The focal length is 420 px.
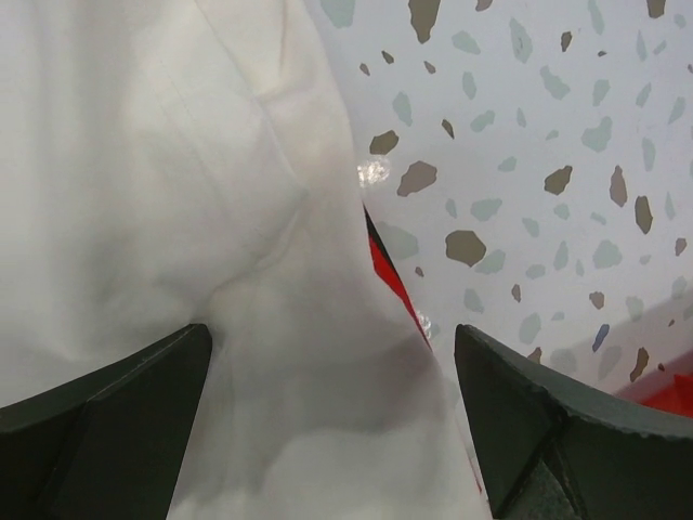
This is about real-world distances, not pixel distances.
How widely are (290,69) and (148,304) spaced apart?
97mm

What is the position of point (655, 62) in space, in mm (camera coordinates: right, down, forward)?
(161, -107, 222)

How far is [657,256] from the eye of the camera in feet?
0.751

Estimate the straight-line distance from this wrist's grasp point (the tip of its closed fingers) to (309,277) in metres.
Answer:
0.023

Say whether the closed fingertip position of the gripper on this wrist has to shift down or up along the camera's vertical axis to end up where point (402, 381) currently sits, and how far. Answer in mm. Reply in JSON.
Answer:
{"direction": "down", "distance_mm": 24}

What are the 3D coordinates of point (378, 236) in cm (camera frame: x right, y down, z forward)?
(1.0, -1.1, 17.5)

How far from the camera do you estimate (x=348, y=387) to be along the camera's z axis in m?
0.167

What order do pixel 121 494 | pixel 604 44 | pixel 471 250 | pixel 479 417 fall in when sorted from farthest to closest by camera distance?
pixel 604 44 > pixel 471 250 > pixel 479 417 > pixel 121 494

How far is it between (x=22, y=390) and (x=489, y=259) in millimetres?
185

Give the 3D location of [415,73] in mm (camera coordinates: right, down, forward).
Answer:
(26, -80, 177)

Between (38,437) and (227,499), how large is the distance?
10.8 cm

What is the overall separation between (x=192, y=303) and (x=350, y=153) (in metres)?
0.078

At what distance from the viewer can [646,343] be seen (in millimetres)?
229

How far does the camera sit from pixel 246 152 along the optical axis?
14.6 centimetres

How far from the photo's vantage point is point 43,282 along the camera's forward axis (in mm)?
136

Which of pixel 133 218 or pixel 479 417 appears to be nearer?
pixel 479 417

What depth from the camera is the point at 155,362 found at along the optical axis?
0.106m

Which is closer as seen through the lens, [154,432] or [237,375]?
[154,432]

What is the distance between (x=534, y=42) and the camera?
0.644 ft

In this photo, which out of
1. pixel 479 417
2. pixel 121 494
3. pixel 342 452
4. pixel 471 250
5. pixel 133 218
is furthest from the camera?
pixel 471 250

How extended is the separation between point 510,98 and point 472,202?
52mm

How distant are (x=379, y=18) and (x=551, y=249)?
131 millimetres

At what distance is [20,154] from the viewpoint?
13.3 centimetres

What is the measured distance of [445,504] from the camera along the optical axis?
0.607 feet

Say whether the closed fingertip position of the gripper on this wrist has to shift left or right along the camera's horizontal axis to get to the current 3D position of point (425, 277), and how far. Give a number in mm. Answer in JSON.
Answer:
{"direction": "right", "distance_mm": 39}

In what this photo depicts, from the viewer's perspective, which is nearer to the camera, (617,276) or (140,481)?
(140,481)

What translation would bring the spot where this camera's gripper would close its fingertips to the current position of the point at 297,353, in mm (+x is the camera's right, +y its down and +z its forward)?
(-13, 10, 11)
